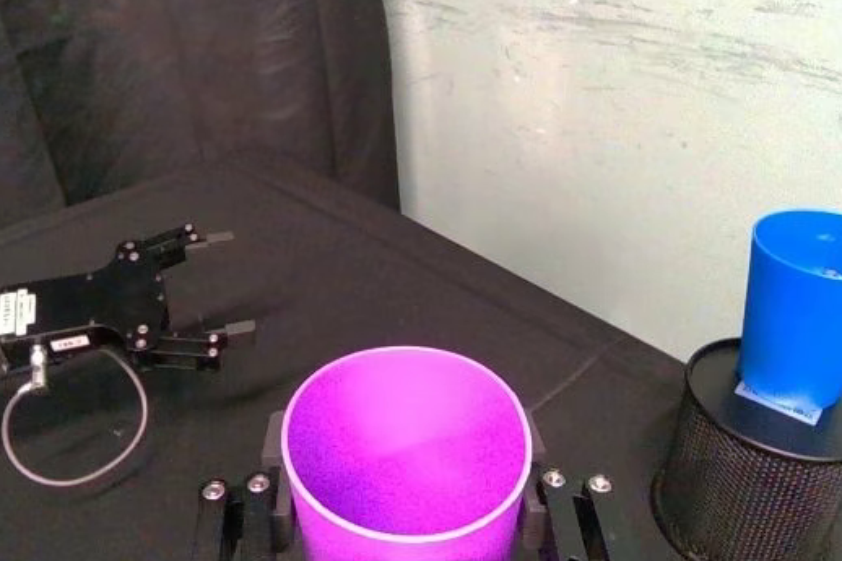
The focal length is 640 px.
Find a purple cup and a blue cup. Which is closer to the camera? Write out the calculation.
Purple cup: pixel (403, 462), depth ≈ 16.9 cm
Blue cup: pixel (808, 309), depth ≈ 27.4 cm
Compare the depths: 16.9 < 27.4
Closer: purple cup
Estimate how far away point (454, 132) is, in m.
1.02
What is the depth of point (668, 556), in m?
0.34
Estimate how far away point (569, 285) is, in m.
0.92
